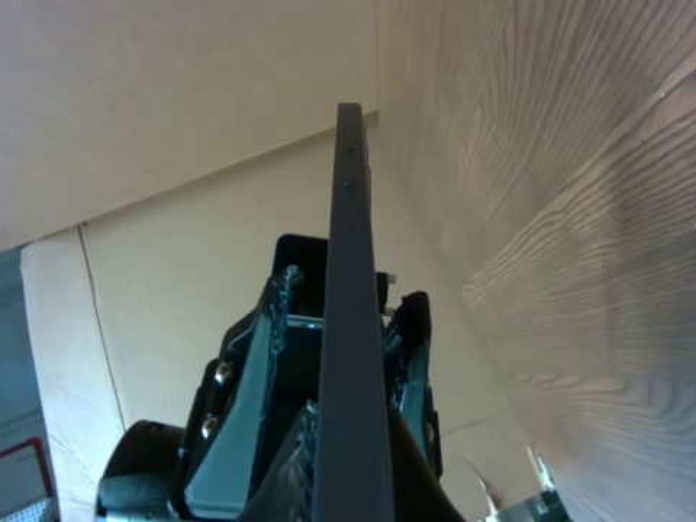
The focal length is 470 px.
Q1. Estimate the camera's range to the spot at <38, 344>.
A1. Approximately 0.880 m.

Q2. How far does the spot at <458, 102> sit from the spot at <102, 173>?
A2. Just about 0.581 m.

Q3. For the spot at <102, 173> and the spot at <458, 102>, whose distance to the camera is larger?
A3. My answer is the spot at <102, 173>.

